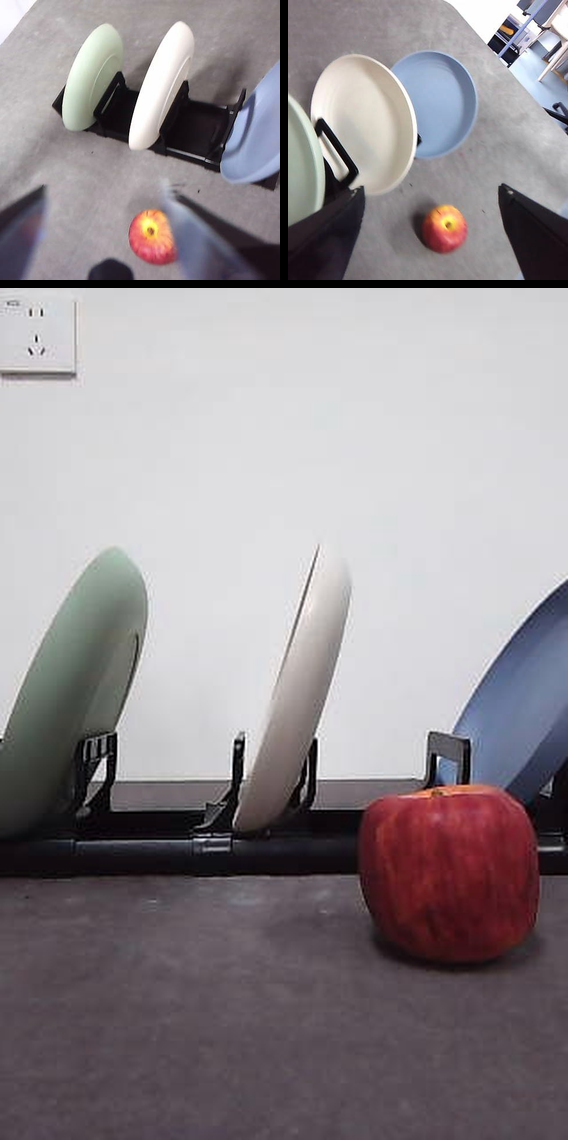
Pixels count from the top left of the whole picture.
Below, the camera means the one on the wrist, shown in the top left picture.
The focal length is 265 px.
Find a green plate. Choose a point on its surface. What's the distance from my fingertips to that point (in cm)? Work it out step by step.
Where the fingertips would meet: pixel (106, 192), depth ≈ 13.4 cm
Green plate: pixel (90, 76), depth ≈ 41.9 cm
Forward = object depth - fingertip depth = 41.9 - 13.4 = 28.5 cm
Right of the fingertips ≈ -2.5 cm
Down from the fingertips ≈ -12.6 cm
Distance = sqrt(forward^2 + right^2 + down^2) = sqrt(28.5^2 + (-2.5)^2 + (-12.6)^2) = 31.3 cm
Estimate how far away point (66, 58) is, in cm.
73.4
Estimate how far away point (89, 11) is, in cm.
81.2
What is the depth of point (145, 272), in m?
0.393
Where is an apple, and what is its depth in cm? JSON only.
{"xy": [151, 236], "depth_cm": 35.6}
